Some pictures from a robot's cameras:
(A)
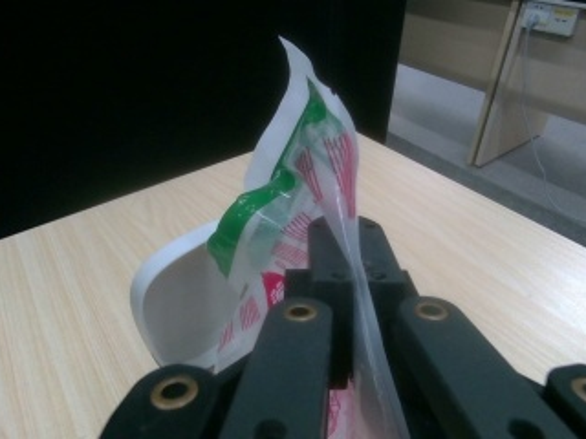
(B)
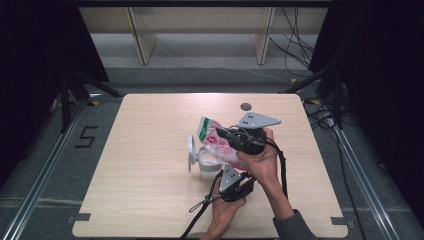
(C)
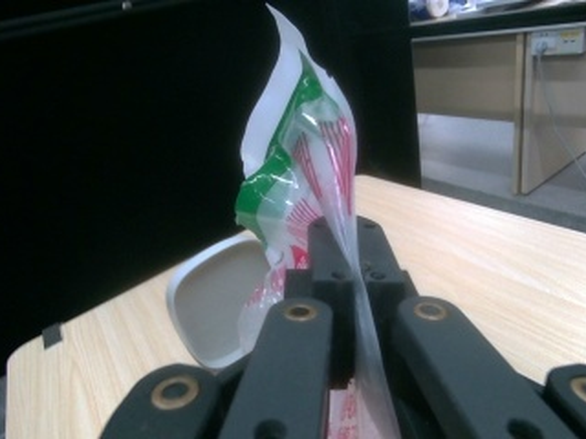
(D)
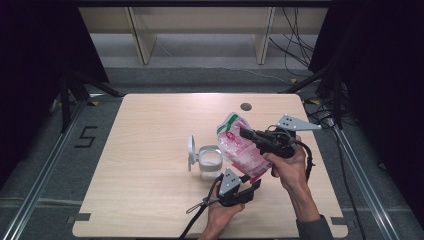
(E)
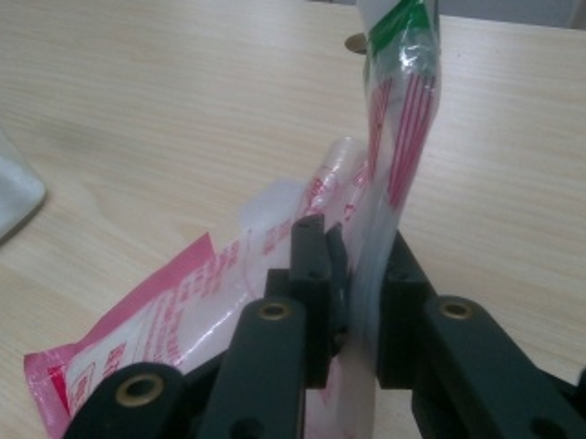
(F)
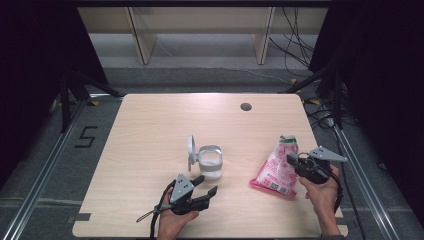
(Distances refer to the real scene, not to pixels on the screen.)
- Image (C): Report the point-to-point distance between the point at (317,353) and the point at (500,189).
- 2.034 meters
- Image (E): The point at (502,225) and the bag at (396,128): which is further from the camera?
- The point at (502,225)
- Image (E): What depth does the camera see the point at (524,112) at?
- 0.278 meters
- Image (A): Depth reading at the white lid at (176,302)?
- 0.178 meters
